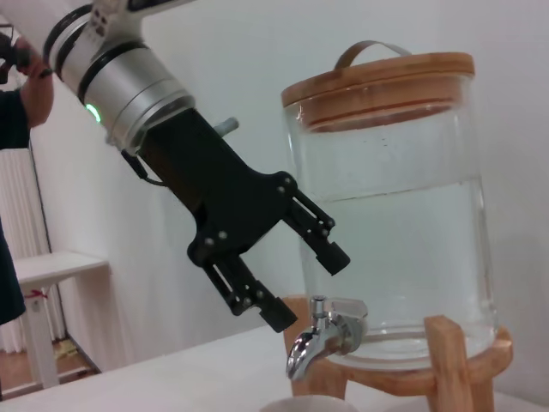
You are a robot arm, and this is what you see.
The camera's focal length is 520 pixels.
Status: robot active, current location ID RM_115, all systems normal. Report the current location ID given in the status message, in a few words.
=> Location ID RM_115
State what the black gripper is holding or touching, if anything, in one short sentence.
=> The gripper is not holding or touching anything.
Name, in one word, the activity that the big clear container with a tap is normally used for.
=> Dispensing
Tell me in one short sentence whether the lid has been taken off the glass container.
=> No, the lid is on top of the container.
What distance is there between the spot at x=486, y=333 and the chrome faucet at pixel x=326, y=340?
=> roughly 12.1 cm
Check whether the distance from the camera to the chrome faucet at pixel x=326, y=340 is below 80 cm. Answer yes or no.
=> yes
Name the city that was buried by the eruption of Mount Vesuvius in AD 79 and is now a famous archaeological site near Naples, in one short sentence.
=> The city was Pompeii.
